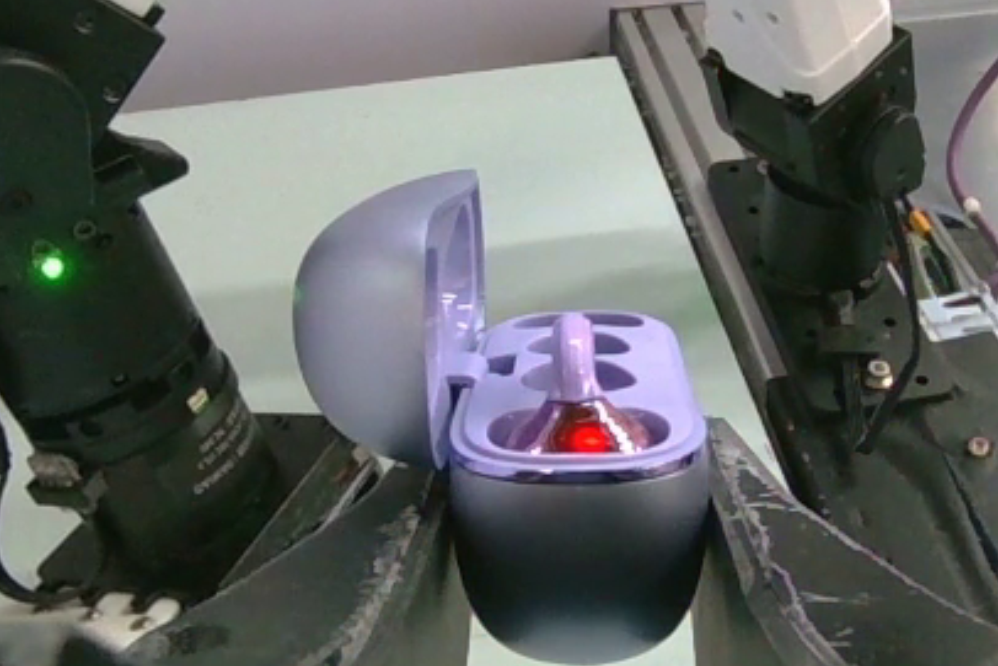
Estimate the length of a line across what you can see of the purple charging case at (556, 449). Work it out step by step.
Real size: about 5.5 cm
Edge pixels: (366, 199), (681, 614)
Size in the image = sqrt((681 - 366)^2 + (614 - 199)^2) = 521 px
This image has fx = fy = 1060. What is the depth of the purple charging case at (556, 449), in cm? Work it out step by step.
Distance from the camera = focal length * real size / size in the image = 1060 * 5.5 / 521 = 11.2 cm
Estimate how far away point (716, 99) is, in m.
0.474
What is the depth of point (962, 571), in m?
0.420
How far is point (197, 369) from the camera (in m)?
0.298
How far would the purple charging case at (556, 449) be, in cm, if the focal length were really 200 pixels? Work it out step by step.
Distance from the camera = focal length * real size / size in the image = 200 * 5.5 / 521 = 2.1 cm
